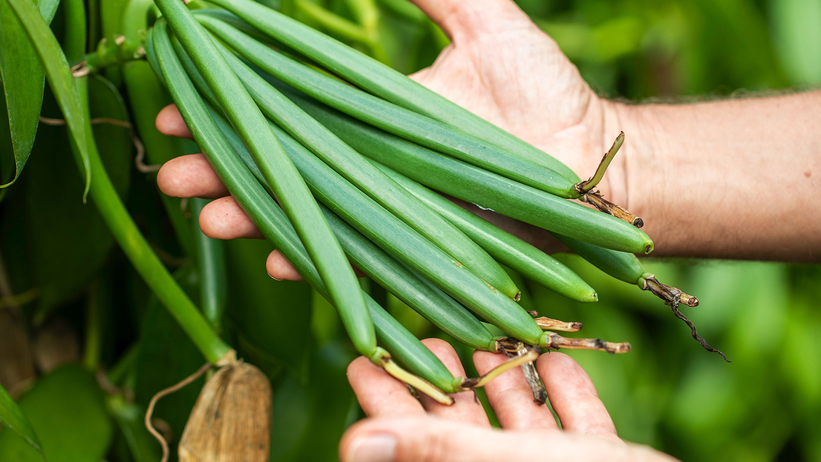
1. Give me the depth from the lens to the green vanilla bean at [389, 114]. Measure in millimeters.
258 mm
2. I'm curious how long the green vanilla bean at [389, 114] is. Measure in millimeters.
155 mm
